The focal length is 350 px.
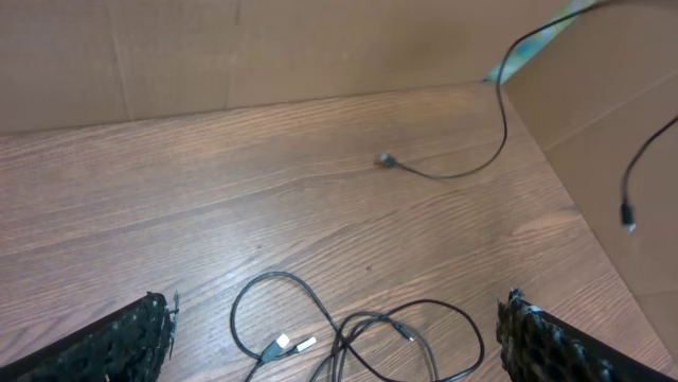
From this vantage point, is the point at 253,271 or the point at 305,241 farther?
the point at 305,241

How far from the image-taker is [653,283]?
0.75 metres

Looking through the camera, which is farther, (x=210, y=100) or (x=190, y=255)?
(x=210, y=100)

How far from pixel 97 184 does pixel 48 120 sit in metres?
0.10

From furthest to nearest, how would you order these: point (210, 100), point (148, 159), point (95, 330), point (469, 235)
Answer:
point (469, 235)
point (210, 100)
point (148, 159)
point (95, 330)

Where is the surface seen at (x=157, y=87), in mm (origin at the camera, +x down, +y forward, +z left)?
(-147, 482, 258)

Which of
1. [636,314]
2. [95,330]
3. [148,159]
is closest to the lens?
[95,330]

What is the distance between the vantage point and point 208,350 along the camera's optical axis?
1.424ft

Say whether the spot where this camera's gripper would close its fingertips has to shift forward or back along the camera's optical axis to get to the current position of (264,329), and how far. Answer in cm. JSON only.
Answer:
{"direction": "forward", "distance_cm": 37.3}

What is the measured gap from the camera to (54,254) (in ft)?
1.36

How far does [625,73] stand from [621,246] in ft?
1.25

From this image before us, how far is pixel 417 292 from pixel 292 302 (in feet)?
0.71

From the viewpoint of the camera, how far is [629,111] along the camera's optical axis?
0.70 meters

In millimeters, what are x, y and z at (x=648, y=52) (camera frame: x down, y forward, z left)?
(-268, 658, -595)

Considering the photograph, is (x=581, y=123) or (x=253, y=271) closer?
(x=253, y=271)

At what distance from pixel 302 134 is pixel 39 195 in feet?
1.26

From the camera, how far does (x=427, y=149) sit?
726 mm

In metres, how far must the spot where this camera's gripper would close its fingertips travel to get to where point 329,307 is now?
0.44

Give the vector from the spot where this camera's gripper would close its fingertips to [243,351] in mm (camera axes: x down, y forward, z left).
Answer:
(175, 351, 126)

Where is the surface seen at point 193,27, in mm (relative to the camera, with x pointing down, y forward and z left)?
(-203, 423, 182)

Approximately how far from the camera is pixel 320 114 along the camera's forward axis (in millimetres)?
659

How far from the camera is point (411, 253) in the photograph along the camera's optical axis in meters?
0.61

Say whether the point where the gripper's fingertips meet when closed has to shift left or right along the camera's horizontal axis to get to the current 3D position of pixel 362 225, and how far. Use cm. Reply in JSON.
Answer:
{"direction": "right", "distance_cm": 3.9}

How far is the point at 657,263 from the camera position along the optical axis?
0.73m

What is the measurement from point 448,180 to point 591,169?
0.37 m

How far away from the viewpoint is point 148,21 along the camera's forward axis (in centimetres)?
39.3

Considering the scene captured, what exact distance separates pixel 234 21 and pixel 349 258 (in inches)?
14.86
